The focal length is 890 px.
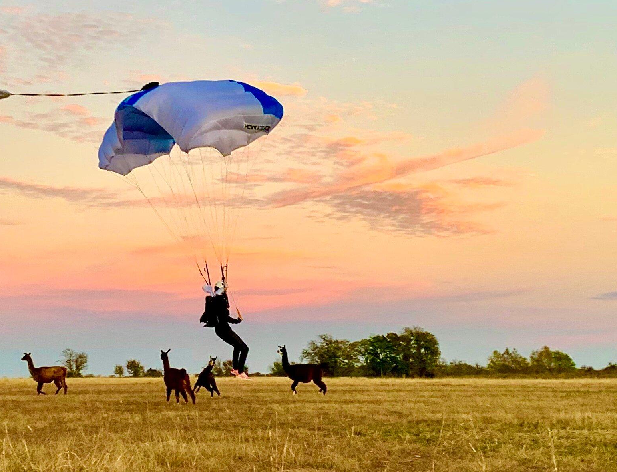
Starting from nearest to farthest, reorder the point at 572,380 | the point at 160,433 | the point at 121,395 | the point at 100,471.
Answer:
1. the point at 100,471
2. the point at 160,433
3. the point at 121,395
4. the point at 572,380

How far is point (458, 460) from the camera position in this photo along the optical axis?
16648 mm

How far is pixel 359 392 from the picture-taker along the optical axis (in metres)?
42.8

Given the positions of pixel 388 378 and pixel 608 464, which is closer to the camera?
pixel 608 464

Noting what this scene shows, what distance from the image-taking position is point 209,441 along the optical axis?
1915cm

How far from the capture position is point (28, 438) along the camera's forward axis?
65.9ft

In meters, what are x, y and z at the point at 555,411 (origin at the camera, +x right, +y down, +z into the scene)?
(7.83, 5.57, 29.13)

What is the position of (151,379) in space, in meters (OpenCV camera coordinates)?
(-12.17, 11.05, 68.42)

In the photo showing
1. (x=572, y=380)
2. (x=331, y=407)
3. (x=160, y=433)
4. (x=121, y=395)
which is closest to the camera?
(x=160, y=433)

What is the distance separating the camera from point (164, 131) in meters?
19.8

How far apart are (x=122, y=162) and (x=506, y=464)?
11.3 meters

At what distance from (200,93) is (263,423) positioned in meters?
9.69

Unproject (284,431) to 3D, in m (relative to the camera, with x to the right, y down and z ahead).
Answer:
(-0.59, 4.60, 21.22)

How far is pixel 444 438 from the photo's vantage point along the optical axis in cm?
2030

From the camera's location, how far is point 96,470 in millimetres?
14110

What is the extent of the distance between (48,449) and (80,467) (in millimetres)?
2766

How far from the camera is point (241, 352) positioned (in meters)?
21.0

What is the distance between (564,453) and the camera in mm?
18186

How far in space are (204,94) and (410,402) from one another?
19402 mm

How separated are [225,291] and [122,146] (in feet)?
14.6

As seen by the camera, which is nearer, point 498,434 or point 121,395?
point 498,434

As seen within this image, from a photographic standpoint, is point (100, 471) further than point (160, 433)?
No

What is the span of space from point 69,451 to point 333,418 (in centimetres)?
1018
